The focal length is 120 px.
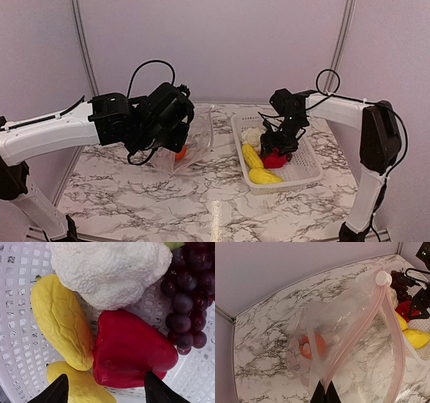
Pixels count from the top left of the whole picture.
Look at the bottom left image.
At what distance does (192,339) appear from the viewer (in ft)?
0.311

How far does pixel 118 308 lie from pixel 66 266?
5.5 centimetres

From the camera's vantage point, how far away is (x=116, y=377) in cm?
9.5

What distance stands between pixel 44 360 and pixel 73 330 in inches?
3.25

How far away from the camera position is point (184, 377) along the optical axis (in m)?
0.148

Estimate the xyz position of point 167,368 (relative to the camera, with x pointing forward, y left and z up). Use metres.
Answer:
(0.094, -0.060, -0.046)

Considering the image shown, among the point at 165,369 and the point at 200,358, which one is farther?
the point at 200,358

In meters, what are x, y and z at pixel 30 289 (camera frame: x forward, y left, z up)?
(0.101, 0.077, 0.033)

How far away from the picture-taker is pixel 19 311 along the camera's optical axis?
0.094m

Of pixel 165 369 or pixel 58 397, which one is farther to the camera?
pixel 165 369

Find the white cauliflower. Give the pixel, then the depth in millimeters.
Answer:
(107,272), 65 millimeters

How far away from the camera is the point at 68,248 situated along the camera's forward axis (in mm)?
61

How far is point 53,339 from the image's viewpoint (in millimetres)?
101

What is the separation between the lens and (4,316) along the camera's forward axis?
0.080m

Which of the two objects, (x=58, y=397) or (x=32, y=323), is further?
(x=32, y=323)

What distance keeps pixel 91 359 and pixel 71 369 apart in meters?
0.037

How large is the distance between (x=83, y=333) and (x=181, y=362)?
150 millimetres

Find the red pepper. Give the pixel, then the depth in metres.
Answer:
[134,349], 0.090 metres

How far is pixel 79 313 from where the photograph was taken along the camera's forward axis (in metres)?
0.111

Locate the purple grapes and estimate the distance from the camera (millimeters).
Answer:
(188, 302), 84 millimeters
